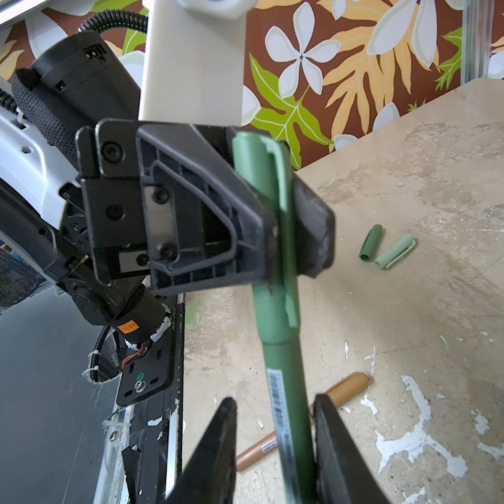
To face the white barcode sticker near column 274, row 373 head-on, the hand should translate 0 inches to the right and 1 inch up.
